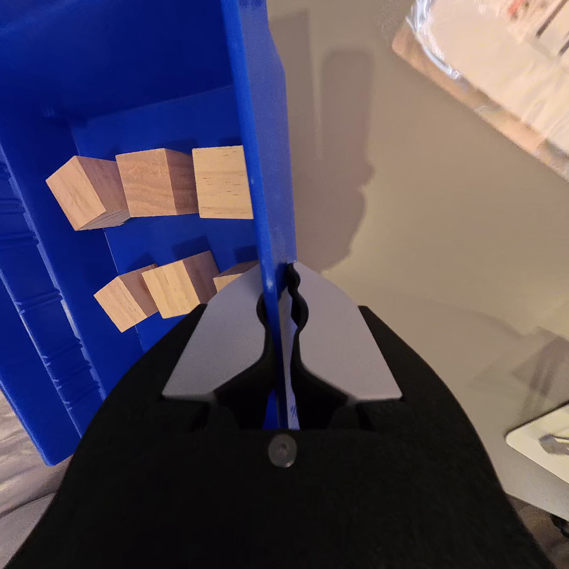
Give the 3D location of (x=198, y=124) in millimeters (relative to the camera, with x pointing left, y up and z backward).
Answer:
(58, 108, -162)

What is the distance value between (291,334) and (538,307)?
0.38m

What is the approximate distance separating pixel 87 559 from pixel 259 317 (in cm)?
6.5

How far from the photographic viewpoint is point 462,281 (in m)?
0.32

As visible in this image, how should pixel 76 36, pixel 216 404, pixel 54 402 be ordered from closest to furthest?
pixel 216 404 → pixel 76 36 → pixel 54 402

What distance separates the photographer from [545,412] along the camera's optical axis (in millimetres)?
419

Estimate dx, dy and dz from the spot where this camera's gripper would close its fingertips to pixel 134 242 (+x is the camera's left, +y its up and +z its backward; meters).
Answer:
(0.129, 0.026, -0.064)

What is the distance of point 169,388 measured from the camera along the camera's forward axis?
64 mm

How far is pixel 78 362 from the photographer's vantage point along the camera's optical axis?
0.681 ft

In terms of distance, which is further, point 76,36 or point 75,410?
point 75,410

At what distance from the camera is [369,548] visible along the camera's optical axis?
3.8 cm

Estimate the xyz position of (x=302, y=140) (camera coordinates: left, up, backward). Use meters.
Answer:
(-0.021, 0.167, -0.276)

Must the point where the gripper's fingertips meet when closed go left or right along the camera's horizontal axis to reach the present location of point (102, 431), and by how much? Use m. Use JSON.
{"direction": "left", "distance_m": 0.041}

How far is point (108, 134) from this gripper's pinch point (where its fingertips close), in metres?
0.17

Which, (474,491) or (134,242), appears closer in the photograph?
(474,491)

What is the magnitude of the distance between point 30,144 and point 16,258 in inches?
3.13

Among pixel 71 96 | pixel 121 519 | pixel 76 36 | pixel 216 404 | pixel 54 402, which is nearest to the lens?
pixel 121 519

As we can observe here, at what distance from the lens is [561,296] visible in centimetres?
30.2

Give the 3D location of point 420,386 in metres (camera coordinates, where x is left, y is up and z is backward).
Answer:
(-0.038, -0.028, -0.066)

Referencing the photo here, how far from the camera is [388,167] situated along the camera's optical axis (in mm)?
273

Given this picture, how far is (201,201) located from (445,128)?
26.7cm

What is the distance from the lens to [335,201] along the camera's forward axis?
0.30 meters

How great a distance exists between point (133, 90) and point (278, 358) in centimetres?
18.7

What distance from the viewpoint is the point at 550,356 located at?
1.218ft

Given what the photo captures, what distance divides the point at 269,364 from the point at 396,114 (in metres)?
0.30

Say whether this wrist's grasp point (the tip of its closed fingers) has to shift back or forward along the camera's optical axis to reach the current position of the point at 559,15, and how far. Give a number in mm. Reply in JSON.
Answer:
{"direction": "forward", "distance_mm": 61}

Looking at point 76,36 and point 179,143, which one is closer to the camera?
point 76,36
